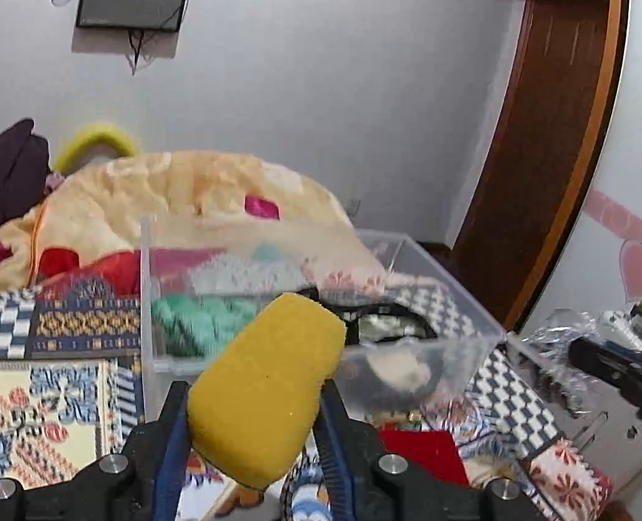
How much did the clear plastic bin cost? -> I can't tell what the bin cost from a photo.
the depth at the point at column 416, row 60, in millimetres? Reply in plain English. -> 1791 mm, roughly.
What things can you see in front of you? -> I can see a sponge held in my gripper, a clear plastic bin with items in it, patterned fabric, a heap of bedding, a wall and a brown door.
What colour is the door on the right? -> The door is brown.
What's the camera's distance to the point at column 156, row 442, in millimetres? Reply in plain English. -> About 76 mm.
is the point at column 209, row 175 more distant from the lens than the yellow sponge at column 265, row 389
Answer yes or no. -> Yes
